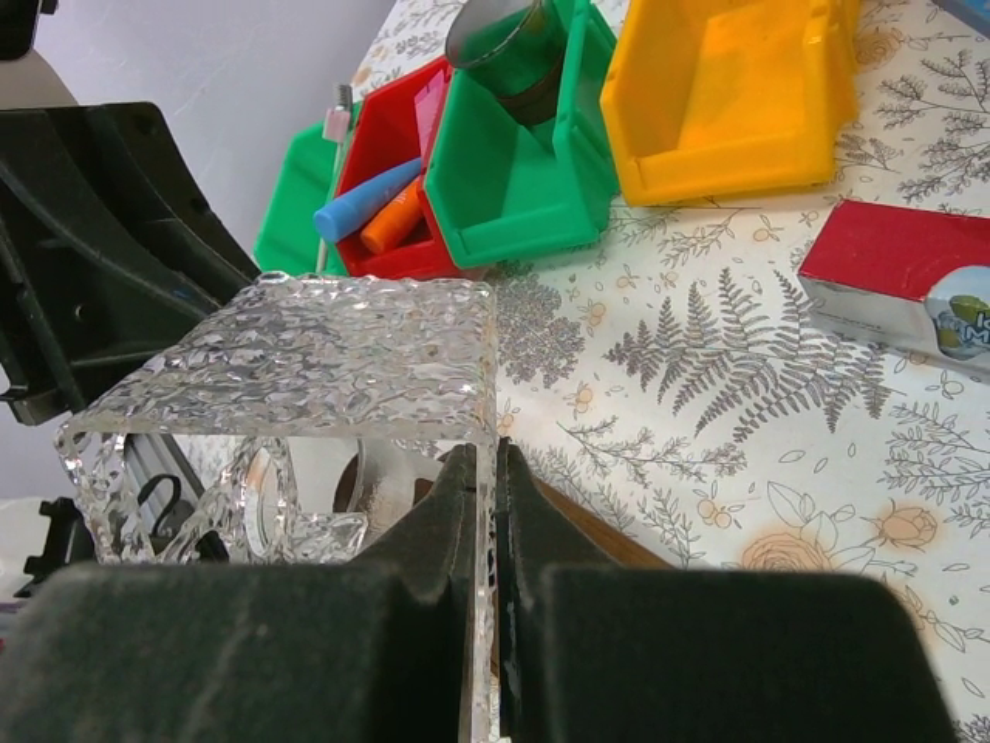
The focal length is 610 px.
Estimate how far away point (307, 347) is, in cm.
13.9
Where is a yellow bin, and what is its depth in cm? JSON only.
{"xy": [730, 93], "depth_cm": 39.5}
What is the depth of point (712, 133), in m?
0.39
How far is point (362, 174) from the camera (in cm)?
54.0
